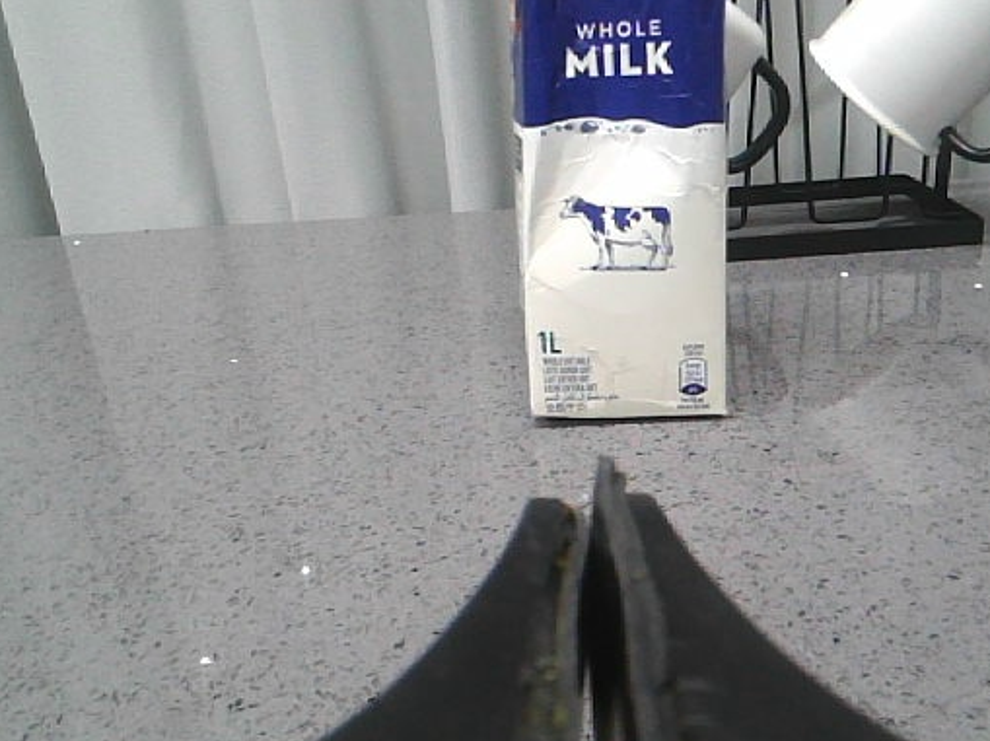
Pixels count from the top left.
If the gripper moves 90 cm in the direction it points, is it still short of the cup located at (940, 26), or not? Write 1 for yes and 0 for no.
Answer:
0
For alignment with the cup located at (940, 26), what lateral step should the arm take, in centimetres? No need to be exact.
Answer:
18 cm right.
